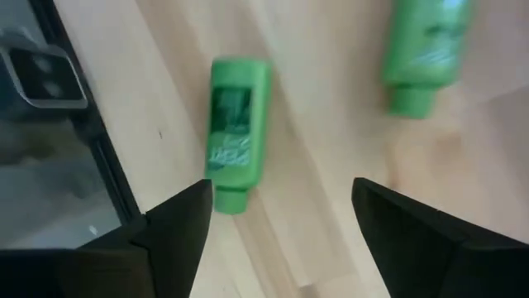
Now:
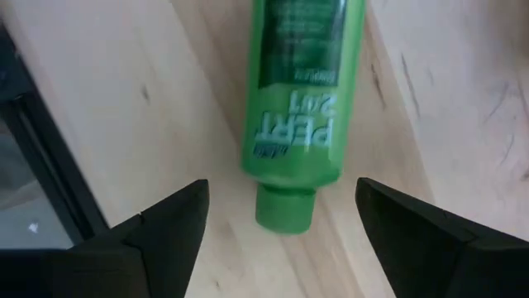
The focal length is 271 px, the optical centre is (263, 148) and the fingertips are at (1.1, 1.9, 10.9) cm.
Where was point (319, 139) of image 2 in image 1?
[241, 161]
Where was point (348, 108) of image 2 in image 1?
[258, 143]
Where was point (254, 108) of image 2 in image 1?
[208, 144]
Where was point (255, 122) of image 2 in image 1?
[208, 151]
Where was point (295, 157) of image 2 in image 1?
[229, 171]
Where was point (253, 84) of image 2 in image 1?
[208, 130]
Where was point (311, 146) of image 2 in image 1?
[236, 165]
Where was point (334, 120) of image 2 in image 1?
[249, 150]
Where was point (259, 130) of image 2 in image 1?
[210, 156]
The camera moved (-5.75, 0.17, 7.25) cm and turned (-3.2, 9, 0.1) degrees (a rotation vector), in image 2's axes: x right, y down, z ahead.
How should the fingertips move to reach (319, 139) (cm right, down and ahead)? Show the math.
Match in image 1: (241, 161)
Lens distortion: small
Without the rotation = (241, 161) rotated by (3.2, -9, -0.1) degrees = (197, 146)
Disparity in x = 197 - 319 = -122 px
Pixels from centre = 197 - 263 = -66 px
Depth = (focal length × move right - pixels from centre × move ahead) / disparity = (271 × (-5.75) - (-66) × 7.25) / (-122) = (-1558.25 - (-478.5)) / (-122) = -1079.75 / (-122) = 8.9 cm
Right of the camera = (x - centre x) × depth / focal length = (319 - 263) × 8.9 / 271 = 1.8 cm
Down from the camera = (y - centre y) × depth / focal length = (139 - 148) × 8.9 / 271 = -0.3 cm
From the fingertips = (right, down, depth) - fingertips = (1.8, -0.3, 8.9) - (1.1, 1.9, 10.9) = (0.7, -2.2, -2.0) cm
Between the fingers? no
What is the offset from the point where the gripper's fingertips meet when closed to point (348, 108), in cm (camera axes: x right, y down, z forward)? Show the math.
Match in image 1: (258, 143)
Lens distortion: small
Without the rotation = (258, 143) rotated by (3.2, -9, -0.1) degrees = (215, 128)
Disparity in x = 215 - 348 = -133 px
Pixels from centre = 215 - 263 = -48 px
Depth = (focal length × move right - pixels from centre × move ahead) / disparity = (271 × (-5.75) - (-48) × 7.25) / (-133) = (-1558.25 - (-348)) / (-133) = -1210.25 / (-133) = 9.1 cm
Right of the camera = (x - centre x) × depth / focal length = (348 - 263) × 9.1 / 271 = 2.9 cm
Down from the camera = (y - centre y) × depth / focal length = (108 - 148) × 9.1 / 271 = -1.3 cm
From the fingertips = (right, down, depth) - fingertips = (2.9, -1.3, 9.1) - (1.1, 1.9, 10.9) = (1.8, -3.2, -1.8) cm
Between the fingers? no
